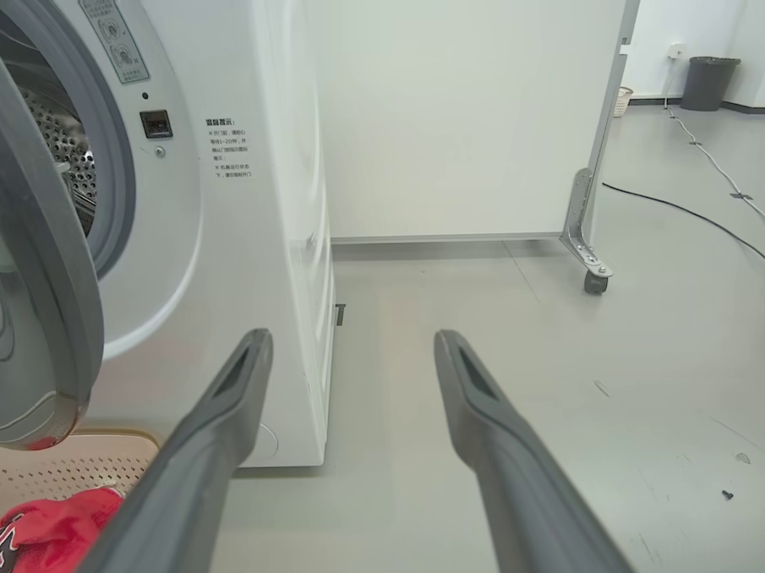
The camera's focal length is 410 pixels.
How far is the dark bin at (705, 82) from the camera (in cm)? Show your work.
Physical size ~ 23.0 cm
Endpoints: (687, 78), (727, 87)
Size in the image = sqrt((727 - 687)**2 + (87 - 78)**2) = 41 px
Distance from the camera = focal length * physical size / size in the image = 410 * 23.0 / 41 = 230.0 cm
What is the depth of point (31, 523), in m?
0.39
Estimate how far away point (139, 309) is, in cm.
42.8
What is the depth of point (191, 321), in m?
0.41
